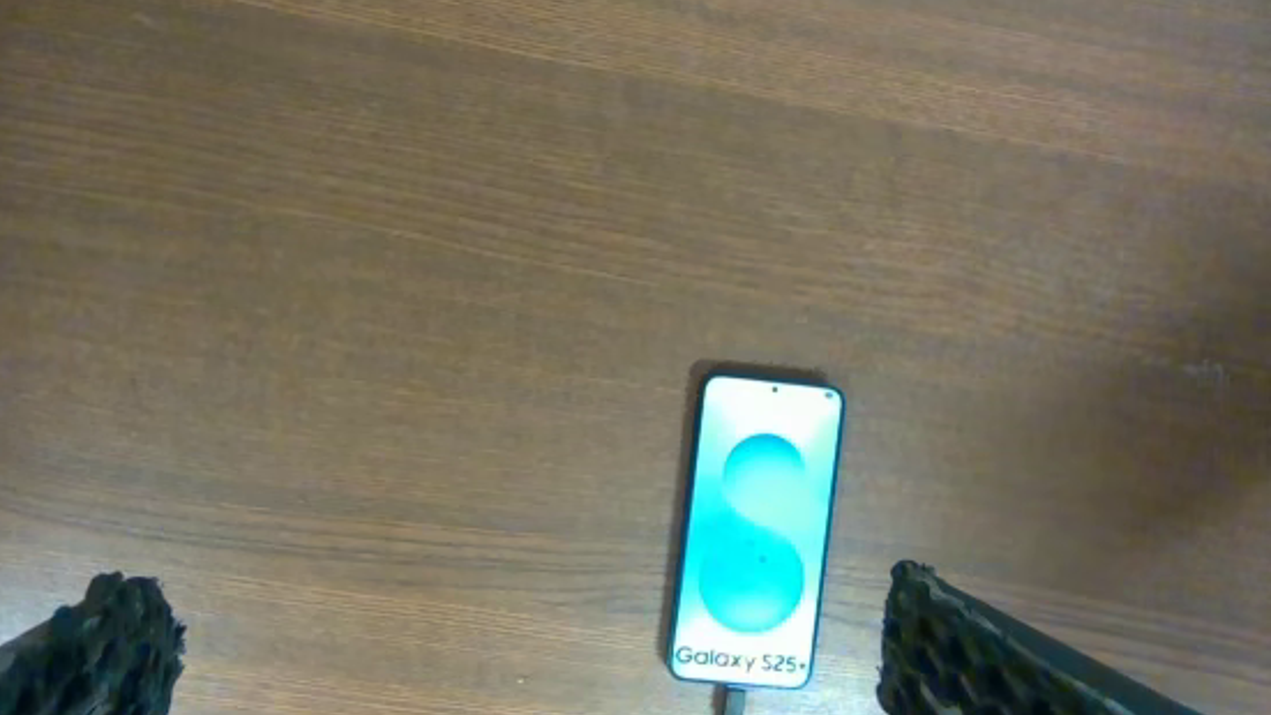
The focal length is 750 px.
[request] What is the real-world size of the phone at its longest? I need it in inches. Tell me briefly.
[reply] Taking its longest dimension, the phone measures about 6.1 in.
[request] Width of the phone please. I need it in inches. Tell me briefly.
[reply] The true width of the phone is 2.9 in.
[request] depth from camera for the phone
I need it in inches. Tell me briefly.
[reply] Seen from the camera, the phone lies at a depth of 15.0 in.
